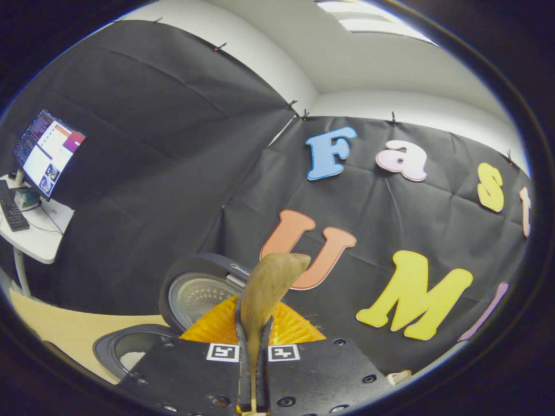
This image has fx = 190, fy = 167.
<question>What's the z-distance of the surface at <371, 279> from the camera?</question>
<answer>52 cm</answer>
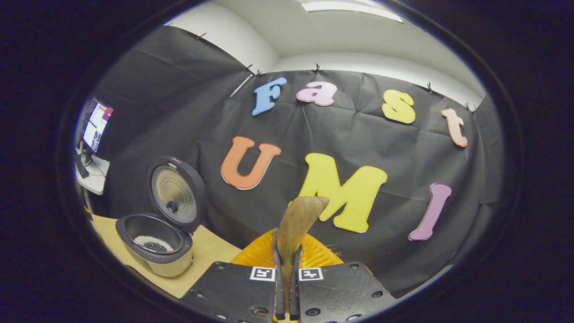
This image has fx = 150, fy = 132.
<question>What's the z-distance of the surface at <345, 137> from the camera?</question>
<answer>60 cm</answer>
